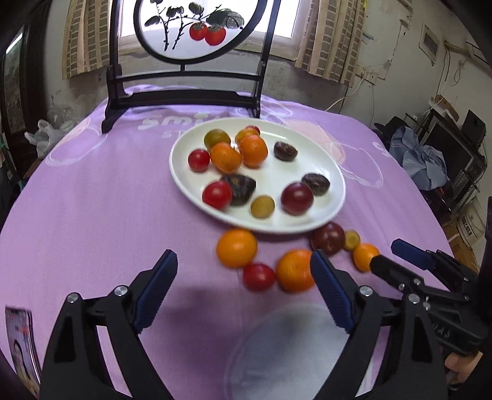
1. Distance of the white plate from the lens, in cm?
That's 26.3 cm.
2. How wide is the small yellow fruit, so I know how far to open the claw, in cm?
Roughly 2.9 cm.
3. How wide does the red tomato measure, in cm?
That'd be about 2.9 cm.
4. From where the camera stands, is the red tomato or the round painted screen closer?
It looks like the red tomato is nearer.
